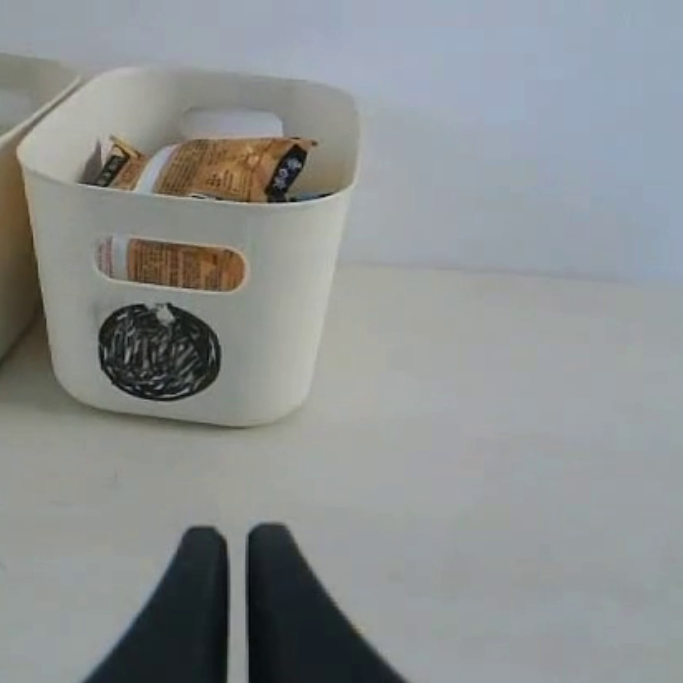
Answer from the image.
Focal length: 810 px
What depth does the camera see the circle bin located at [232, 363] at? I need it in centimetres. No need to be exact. roughly 44 centimetres
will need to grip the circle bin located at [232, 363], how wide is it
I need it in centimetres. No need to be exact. roughly 16 centimetres
